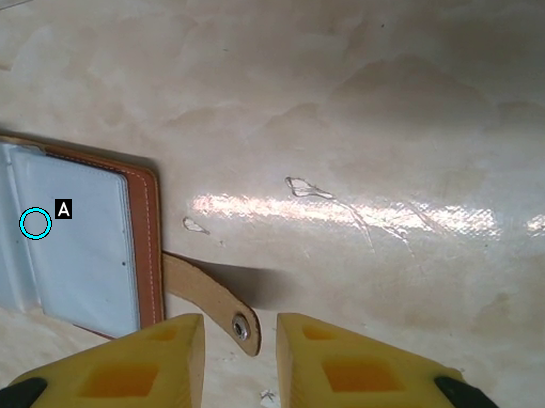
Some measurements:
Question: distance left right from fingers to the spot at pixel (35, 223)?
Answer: Should be 0.095 metres left.

